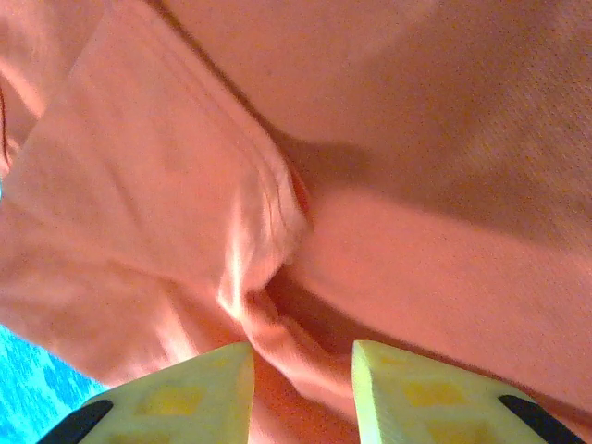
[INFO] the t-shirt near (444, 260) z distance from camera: 5.4 in
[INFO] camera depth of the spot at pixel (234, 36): 6.1 in
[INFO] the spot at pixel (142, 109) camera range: 7.0 in
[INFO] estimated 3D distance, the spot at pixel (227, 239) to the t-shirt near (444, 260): 3.8 in
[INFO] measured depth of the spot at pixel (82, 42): 7.3 in
